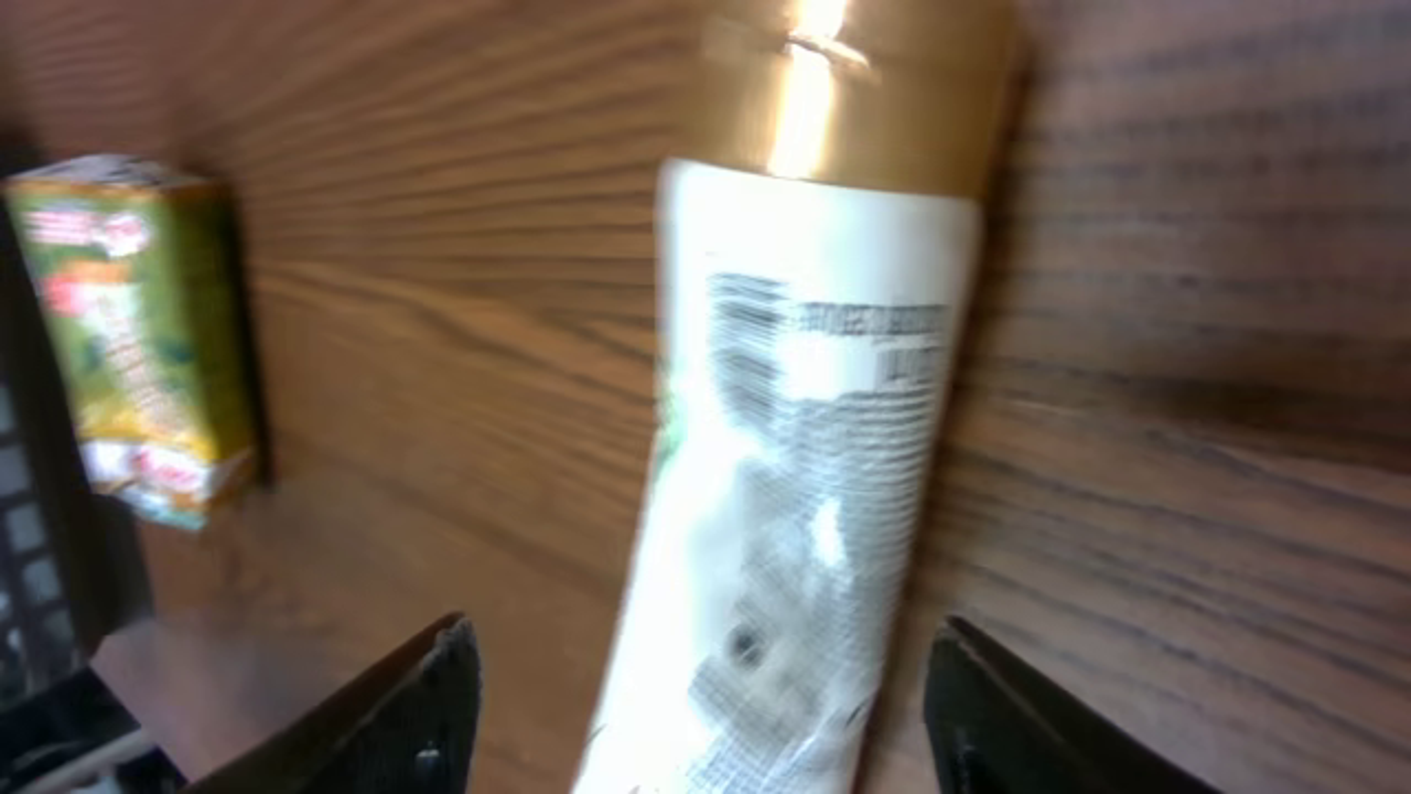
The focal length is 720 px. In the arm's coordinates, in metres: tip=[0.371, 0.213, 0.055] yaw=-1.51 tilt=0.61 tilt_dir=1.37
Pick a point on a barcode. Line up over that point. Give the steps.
Barcode: pixel (746, 298)
Going straight down, the gripper lands at: (791, 570)
Error right in the picture ≈ -0.005 m
Error up in the picture ≈ 0.044 m
Picture right, in the arm's axes = (cos(yaw), sin(yaw)) = (cos(-1.51), sin(-1.51)) = (0.061, -0.998)
Picture up, in the arm's axes = (-sin(yaw), cos(yaw)) = (0.998, 0.061)
Move = error right × picture right + error up × picture up = -0.005 × (0.061, -0.998) + 0.044 × (0.998, 0.061) = (0.044, 0.008) m
New position = tip + move = (0.371, 0.213) + (0.044, 0.008) = (0.415, 0.221) m
Distance to move = √(0.044² + 0.008²) = 0.045 m
Lined up before the move (within 0.02 m)? 0.045 ≥ 0.02, so no
